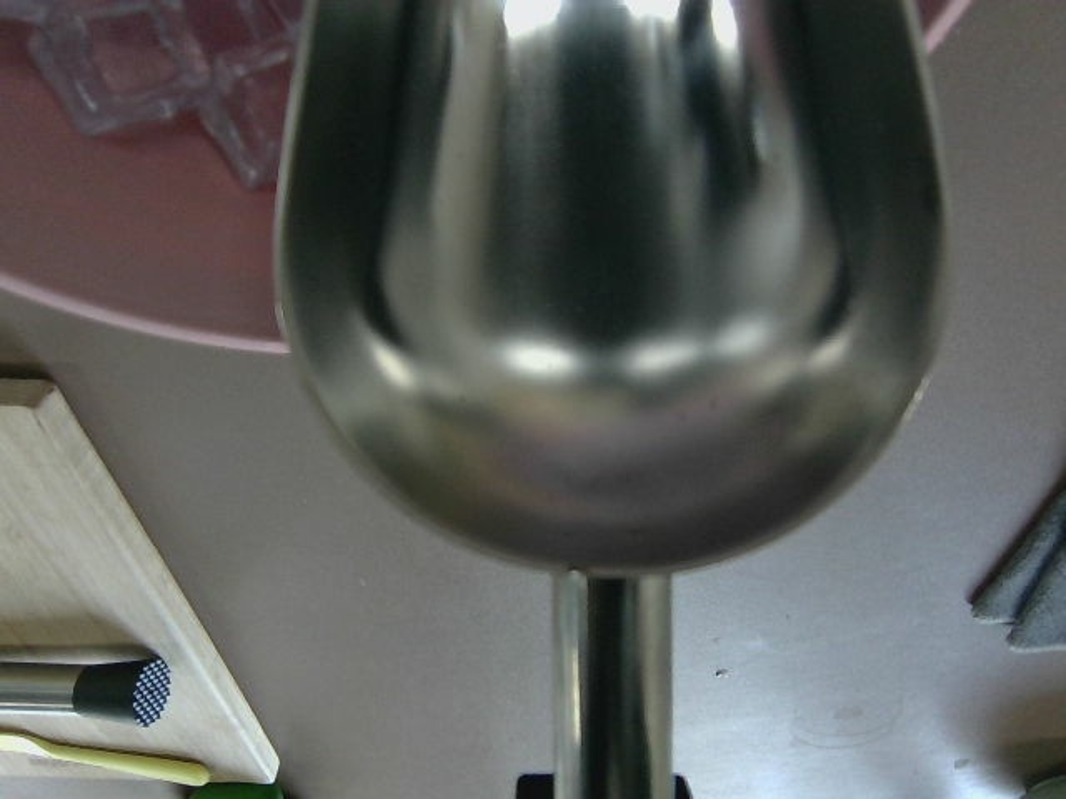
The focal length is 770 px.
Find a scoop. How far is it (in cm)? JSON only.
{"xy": [608, 282], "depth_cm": 12.9}
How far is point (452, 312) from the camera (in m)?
0.128
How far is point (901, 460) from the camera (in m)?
0.299
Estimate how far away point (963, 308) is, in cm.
25.2
